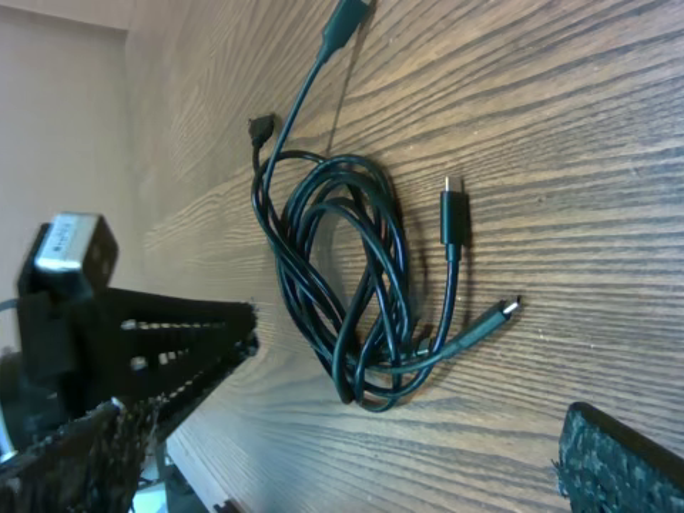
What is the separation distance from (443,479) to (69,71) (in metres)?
0.98

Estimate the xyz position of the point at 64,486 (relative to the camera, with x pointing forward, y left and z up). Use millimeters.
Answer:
(69, 40, -34)

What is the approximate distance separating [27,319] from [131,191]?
78.6 cm

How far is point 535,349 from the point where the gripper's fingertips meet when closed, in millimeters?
106

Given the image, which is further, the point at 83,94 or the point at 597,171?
the point at 83,94

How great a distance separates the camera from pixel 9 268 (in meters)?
0.81

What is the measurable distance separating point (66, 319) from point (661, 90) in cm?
24.9

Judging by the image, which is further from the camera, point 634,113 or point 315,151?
point 315,151

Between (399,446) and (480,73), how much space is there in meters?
0.19

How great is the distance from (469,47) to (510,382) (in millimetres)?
139

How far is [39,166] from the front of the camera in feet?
2.78

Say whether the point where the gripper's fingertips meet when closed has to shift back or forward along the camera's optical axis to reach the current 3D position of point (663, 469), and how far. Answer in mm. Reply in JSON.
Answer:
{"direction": "back", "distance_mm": 31}

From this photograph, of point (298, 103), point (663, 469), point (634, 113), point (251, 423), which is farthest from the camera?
point (251, 423)

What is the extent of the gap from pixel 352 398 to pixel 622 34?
0.691 feet

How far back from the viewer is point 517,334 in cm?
18.1

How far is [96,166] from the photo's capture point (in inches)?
35.30

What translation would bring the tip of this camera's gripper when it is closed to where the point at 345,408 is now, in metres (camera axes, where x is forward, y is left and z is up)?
(0.207, 0.001, -0.065)

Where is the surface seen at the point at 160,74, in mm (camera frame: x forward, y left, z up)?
(678, 263, 263)

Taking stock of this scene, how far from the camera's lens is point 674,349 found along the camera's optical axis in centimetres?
13.3

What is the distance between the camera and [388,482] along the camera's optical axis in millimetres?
268

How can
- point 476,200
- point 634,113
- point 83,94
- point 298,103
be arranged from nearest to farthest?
point 634,113 < point 476,200 < point 298,103 < point 83,94

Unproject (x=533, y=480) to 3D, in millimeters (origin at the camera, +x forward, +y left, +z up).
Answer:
(181, -77, -90)

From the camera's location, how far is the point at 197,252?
1.910 feet

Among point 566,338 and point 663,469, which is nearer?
point 663,469

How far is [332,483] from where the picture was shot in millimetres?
328

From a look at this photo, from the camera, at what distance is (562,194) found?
6.28 inches

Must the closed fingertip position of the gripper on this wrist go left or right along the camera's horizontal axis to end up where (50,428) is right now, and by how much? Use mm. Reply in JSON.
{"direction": "left", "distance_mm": 124}
